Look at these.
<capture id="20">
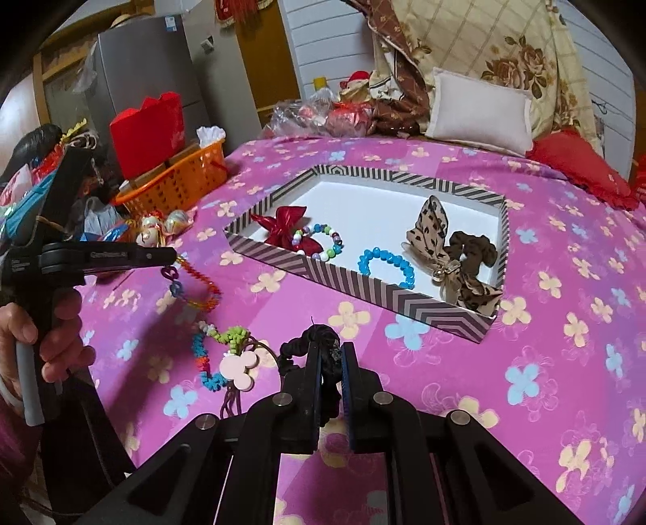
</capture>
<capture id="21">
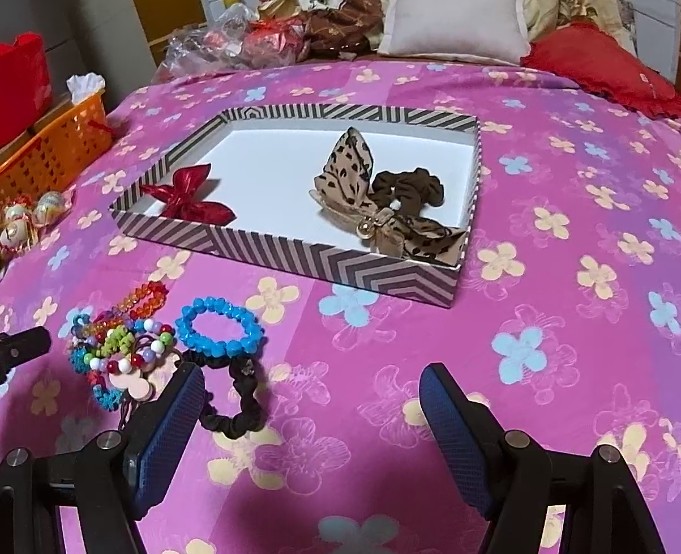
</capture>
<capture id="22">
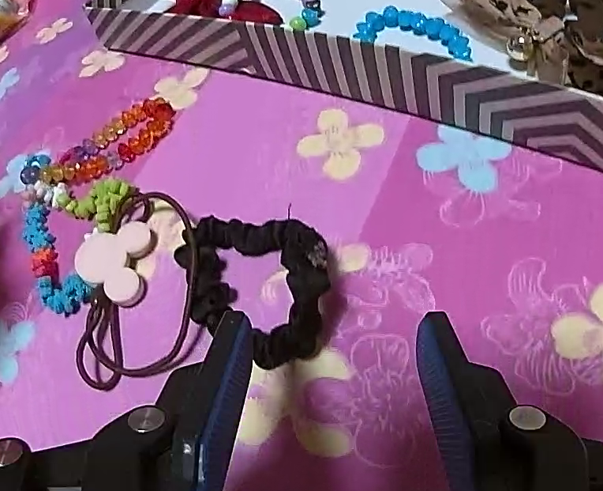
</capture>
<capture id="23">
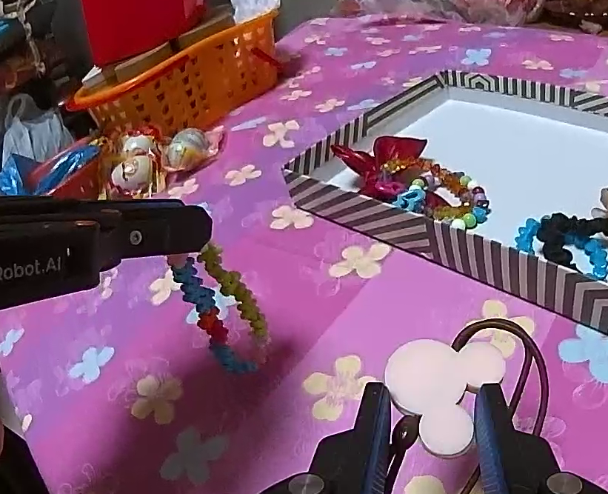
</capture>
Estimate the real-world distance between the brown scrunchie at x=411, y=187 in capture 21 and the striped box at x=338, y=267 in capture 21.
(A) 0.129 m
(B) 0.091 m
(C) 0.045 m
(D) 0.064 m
(B) 0.091 m
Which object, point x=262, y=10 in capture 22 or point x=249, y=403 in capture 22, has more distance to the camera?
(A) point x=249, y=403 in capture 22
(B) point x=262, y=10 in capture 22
(B) point x=262, y=10 in capture 22
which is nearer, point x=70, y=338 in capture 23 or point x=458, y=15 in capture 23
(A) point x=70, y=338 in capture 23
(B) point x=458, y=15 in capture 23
(A) point x=70, y=338 in capture 23
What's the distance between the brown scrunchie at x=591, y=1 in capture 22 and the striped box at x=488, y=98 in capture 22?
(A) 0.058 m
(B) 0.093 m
(B) 0.093 m
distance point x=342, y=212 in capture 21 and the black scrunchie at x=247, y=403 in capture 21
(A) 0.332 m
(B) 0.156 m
(B) 0.156 m
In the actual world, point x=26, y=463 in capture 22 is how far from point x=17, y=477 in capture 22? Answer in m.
0.004 m
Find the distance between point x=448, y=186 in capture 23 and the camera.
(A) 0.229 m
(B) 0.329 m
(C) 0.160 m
(B) 0.329 m
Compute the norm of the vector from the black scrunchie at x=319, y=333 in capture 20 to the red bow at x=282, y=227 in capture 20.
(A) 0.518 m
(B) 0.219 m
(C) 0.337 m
(B) 0.219 m
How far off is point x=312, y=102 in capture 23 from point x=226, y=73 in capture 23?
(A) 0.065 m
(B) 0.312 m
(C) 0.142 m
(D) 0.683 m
(C) 0.142 m
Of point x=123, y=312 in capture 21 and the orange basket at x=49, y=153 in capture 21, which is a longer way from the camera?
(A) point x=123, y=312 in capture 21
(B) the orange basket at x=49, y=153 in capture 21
(B) the orange basket at x=49, y=153 in capture 21
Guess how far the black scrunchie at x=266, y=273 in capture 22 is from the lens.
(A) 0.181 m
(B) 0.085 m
(A) 0.181 m
